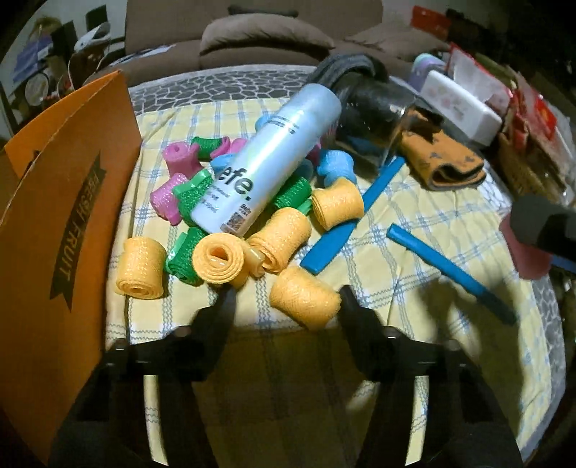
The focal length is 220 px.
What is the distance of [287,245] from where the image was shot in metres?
0.12

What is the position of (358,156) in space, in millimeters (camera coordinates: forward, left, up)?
(181, -63, 66)

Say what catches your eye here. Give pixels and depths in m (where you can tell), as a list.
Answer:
- white spray can [266, 162]: 0.115 m
- orange cardboard box [61, 216]
- yellow checked cloth [414, 252]: 0.143 m

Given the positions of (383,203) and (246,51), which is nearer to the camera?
(383,203)

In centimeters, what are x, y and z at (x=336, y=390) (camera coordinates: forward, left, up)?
(9.3, -2.7, -8.3)

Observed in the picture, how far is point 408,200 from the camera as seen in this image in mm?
175

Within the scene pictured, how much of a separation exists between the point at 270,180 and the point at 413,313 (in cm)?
12.0

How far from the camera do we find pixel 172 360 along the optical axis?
0.06 metres

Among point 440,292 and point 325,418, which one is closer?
point 325,418

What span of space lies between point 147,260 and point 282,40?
914mm

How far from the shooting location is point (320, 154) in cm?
17.1

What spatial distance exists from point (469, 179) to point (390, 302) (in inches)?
7.65

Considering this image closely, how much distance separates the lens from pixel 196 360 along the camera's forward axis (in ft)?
0.22

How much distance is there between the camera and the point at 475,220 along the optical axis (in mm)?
172

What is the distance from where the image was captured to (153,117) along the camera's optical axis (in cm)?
22.9

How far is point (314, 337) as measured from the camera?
0.358ft

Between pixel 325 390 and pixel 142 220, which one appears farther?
pixel 142 220

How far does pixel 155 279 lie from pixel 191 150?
10.1 cm
